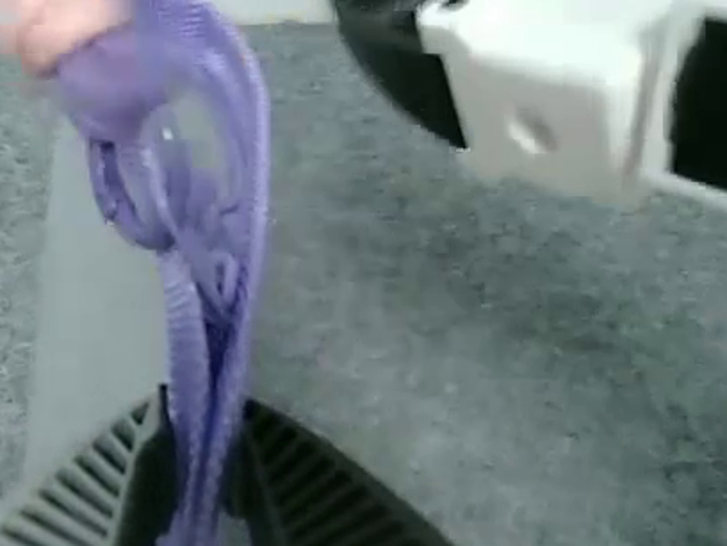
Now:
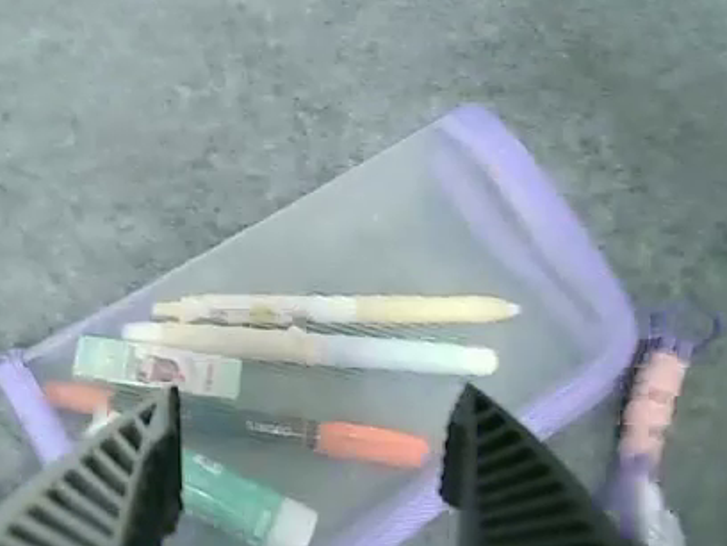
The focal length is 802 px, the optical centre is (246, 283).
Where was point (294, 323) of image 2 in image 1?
hidden
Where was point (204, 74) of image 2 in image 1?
[324, 279]
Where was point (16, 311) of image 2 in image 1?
hidden
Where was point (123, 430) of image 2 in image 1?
on the gripper
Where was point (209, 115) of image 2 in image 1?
[323, 317]
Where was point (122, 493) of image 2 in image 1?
on the gripper
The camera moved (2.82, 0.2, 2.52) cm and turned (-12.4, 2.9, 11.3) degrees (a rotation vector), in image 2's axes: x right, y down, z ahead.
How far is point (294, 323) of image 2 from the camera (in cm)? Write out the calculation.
Same point in image 1: hidden, so can't triangulate
Depth ≈ 31.6 cm
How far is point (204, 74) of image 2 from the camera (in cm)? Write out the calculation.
Same point in image 1: (324, 279)
Lens distortion: small
Corrected for the turn = (324, 279) rotated by (12.4, -2.9, -11.3) degrees = (265, 92)
Parallax in x = 265 - 204 = 61 px
Pixels from centre = 265 - 246 = 19 px
Depth = (focal length · move right - pixels from centre · move ahead) / parallax = (802 · 2.82 - 19 · 2.52) / 61 = (2261.64 - 47.88) / 61 = 2213.76 / 61 = 36.3 cm
